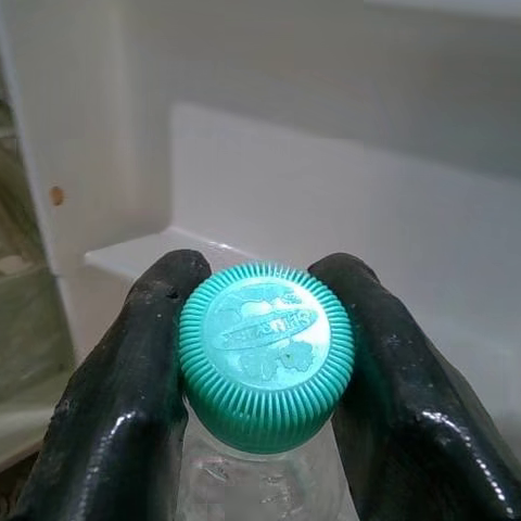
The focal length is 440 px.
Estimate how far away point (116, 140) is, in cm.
32.8
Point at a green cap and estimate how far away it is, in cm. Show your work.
Position in the image: (266, 346)
Opposite edges: (265, 264), (265, 453)
Apparent size = 453 - 264 = 189 px
True size ≈ 3.2 cm
Distance from the camera = focal length × true size / apparent size = 440 × 3.2 / 189 = 7.4 cm
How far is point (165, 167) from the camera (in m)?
0.339
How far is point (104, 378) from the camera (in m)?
0.062
